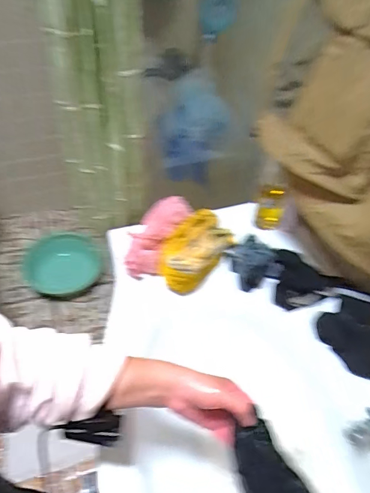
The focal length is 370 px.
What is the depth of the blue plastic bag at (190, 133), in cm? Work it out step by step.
Opposite edges: (213, 80), (170, 178)
Real span ≈ 25.8 cm
Apparent span = √((213 - 170)² + (178 - 80)²) = 107 px
Distance = focal length · real span / apparent span = 370 · 25.8 / 107 = 89.2 cm
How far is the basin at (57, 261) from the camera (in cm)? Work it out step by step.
Opposite edges: (22, 265), (102, 265)
Real span ≈ 37.5 cm
Apparent span = 102 - 22 = 80 px
Distance = focal length · real span / apparent span = 370 · 37.5 / 80 = 173.4 cm
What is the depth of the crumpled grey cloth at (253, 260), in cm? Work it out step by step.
Opposite edges: (236, 243), (257, 288)
Real span ≈ 9.7 cm
Apparent span = √((257 - 236)² + (288 - 243)²) = 50 px
Distance = focal length · real span / apparent span = 370 · 9.7 / 50 = 71.8 cm
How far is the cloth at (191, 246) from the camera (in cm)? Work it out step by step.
Opposite edges: (218, 221), (165, 283)
Real span ≈ 15.7 cm
Apparent span = √((218 - 165)² + (283 - 221)²) = 82 px
Distance = focal length · real span / apparent span = 370 · 15.7 / 82 = 70.8 cm
